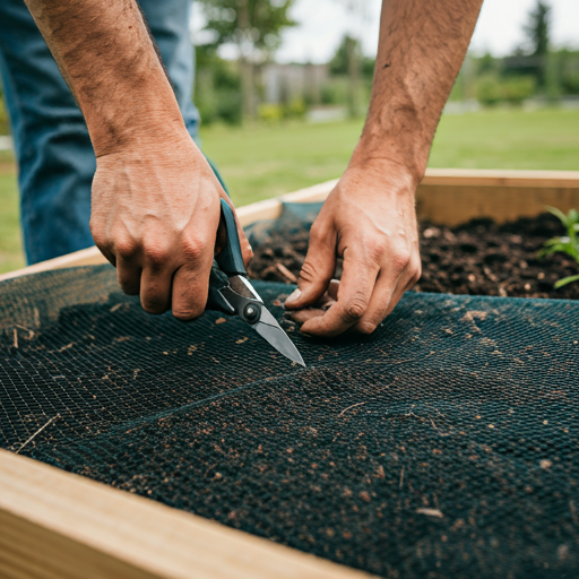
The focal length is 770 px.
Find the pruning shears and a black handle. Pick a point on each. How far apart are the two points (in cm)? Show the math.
Pruning shears: pixel (243, 292), depth ≈ 65.0 cm
Black handle: pixel (231, 245), depth ≈ 64.9 cm
Difference across the image ≈ 4.0 cm
Depth difference = 65.0 − 64.9 = 0.1 cm
Straight-line distance = √(difference across the image² + depth difference²) = √(4.0² + 0.1²) = 4.0 cm
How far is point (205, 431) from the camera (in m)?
0.551
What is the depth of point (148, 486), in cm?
50.5
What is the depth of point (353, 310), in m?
0.633
